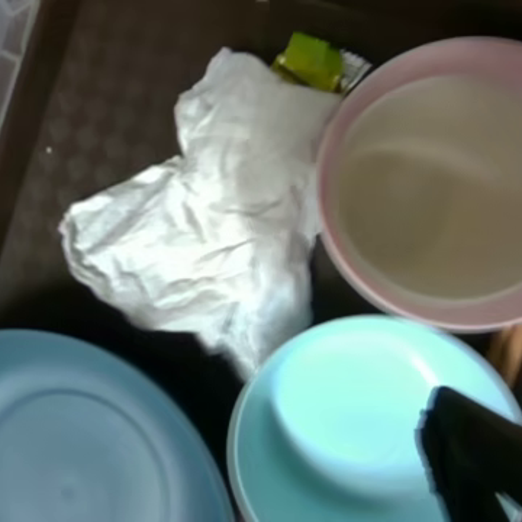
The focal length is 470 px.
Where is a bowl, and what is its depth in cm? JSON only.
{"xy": [476, 161], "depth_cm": 21.5}
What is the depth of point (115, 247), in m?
0.241
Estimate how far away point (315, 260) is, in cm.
24.7
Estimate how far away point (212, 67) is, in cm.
24.1
